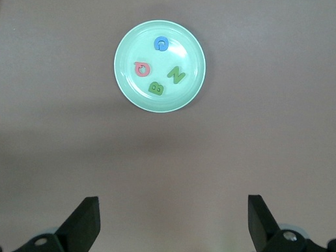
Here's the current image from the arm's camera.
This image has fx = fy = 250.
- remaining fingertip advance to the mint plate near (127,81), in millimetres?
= 411
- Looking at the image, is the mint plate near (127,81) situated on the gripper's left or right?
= left
